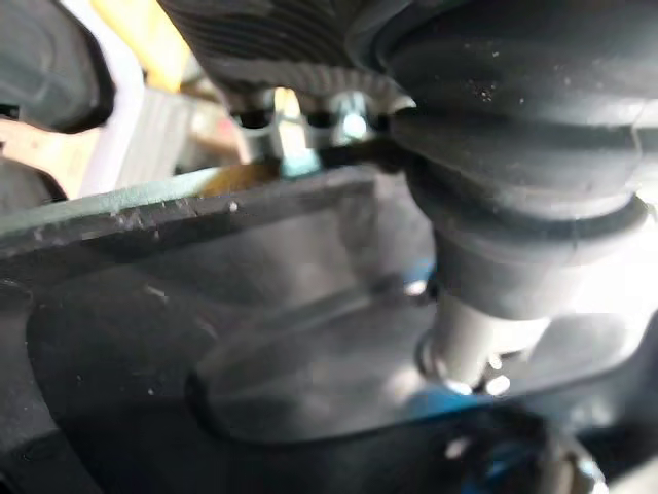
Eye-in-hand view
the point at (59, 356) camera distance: 13 centimetres
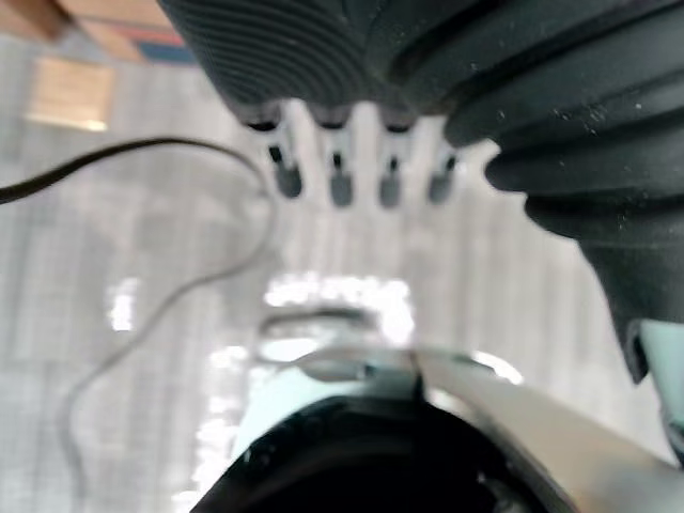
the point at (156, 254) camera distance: 54 centimetres
